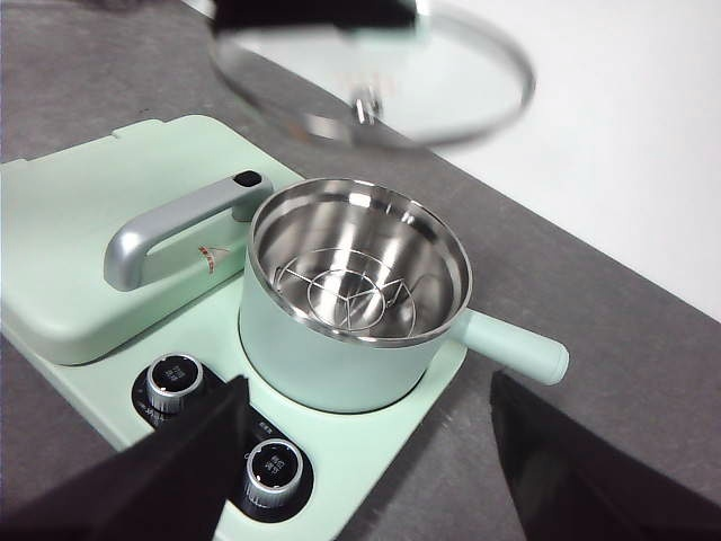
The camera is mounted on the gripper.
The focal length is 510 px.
Please tell me whether the steamer at 339,351 or point 443,200 is farther from the camera.
=> Point 443,200
Looking at this photo, what's the depth of point 507,173?
=> 71.1 centimetres
Is it point 604,256 or point 492,336 that's closer to the camera?
=> Point 492,336
